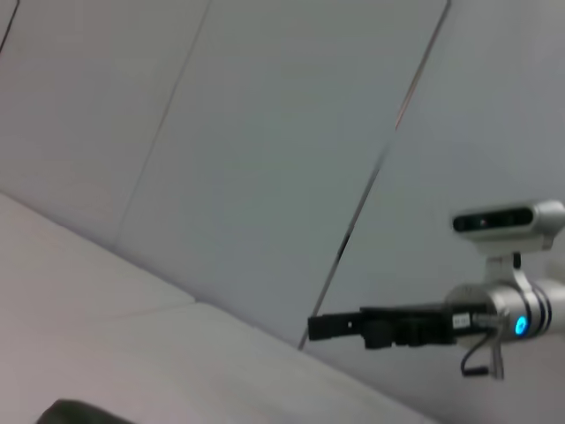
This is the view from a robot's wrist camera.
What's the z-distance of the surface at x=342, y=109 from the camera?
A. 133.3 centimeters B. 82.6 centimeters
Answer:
B
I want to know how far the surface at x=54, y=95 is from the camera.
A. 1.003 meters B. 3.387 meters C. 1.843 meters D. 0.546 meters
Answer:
A
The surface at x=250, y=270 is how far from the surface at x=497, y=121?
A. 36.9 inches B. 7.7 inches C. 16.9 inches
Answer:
C
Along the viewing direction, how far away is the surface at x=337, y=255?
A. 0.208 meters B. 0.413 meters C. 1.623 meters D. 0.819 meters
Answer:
D
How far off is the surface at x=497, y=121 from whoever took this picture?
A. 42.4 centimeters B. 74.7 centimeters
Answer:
B
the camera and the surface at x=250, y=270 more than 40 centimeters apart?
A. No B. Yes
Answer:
B
